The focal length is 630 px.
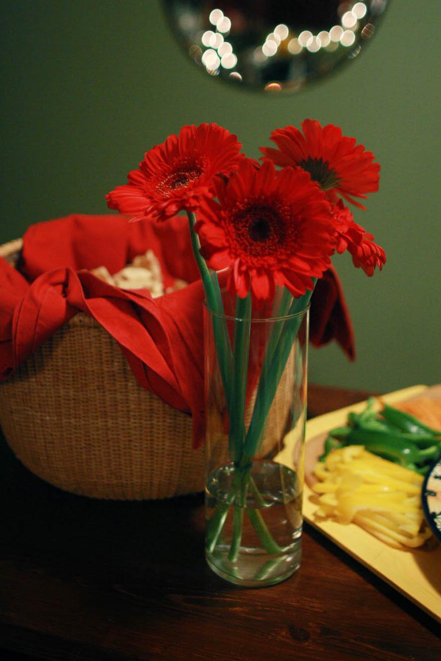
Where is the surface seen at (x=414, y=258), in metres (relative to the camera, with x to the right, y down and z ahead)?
(0.46, -0.17, 1.49)

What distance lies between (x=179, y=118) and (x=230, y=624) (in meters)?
1.26

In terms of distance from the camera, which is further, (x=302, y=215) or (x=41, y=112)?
(x=41, y=112)

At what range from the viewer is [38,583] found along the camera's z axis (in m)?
0.64

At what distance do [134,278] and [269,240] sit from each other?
0.51 m

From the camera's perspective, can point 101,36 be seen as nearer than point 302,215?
No

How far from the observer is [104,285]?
68 centimetres

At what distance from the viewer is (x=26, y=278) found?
949 millimetres

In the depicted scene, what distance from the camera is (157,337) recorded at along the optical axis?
0.68m

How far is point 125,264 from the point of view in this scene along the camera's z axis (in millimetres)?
1052

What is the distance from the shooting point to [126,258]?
1.05m

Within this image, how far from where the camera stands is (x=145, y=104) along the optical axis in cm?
157

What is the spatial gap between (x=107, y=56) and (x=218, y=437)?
1247 millimetres

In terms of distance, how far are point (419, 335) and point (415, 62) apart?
63 cm

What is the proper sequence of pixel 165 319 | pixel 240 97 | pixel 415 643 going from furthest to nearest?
pixel 240 97
pixel 165 319
pixel 415 643

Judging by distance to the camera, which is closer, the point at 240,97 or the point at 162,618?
the point at 162,618

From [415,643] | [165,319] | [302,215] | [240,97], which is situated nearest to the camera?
[302,215]

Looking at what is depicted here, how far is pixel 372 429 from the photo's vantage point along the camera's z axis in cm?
82

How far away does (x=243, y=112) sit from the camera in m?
1.51

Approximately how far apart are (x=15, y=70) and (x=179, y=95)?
0.45 metres

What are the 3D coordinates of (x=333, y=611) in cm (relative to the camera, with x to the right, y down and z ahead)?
(11, 27, 61)

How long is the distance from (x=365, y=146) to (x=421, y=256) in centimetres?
29

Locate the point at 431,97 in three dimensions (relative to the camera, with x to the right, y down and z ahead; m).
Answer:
(0.46, -0.51, 1.38)
